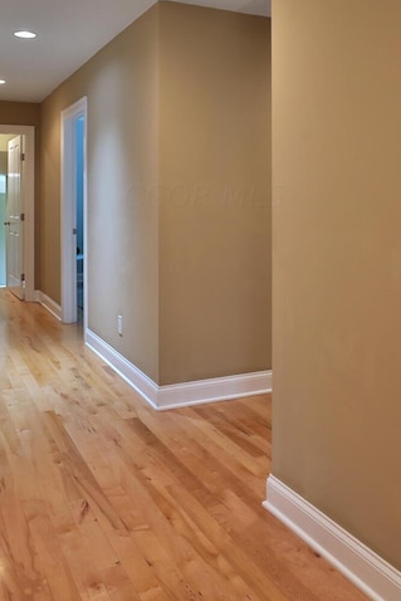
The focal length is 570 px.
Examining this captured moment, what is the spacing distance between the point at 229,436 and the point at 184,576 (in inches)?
46.0

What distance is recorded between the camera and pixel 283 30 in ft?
7.06

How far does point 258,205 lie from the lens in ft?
12.1

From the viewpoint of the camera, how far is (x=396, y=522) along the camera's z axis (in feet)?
6.09

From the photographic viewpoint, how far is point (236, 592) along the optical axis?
203 cm

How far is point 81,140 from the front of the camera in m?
6.03

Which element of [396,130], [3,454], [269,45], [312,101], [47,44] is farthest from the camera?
[47,44]

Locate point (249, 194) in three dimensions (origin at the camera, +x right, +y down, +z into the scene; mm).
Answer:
(321, -707, 3641)

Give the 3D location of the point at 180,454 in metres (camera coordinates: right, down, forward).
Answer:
(-0.10, 0.74, 3.03)

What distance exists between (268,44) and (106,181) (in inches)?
64.9

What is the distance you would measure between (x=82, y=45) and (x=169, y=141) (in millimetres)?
1588

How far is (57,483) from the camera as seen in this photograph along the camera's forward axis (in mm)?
2757

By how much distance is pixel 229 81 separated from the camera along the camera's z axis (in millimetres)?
3463

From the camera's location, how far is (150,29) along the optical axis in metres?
3.36

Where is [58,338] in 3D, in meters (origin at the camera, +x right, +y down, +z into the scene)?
(-1.32, 0.32, 5.41)

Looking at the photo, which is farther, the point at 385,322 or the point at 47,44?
the point at 47,44

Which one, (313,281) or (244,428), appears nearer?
(313,281)

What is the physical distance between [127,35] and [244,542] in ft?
10.5

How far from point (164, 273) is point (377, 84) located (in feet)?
6.62

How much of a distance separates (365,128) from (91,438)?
2251 mm

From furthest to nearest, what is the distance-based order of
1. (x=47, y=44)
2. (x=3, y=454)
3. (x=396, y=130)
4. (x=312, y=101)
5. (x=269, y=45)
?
(x=47, y=44), (x=269, y=45), (x=3, y=454), (x=312, y=101), (x=396, y=130)

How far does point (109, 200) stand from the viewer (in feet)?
14.1

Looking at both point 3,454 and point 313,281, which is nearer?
point 313,281
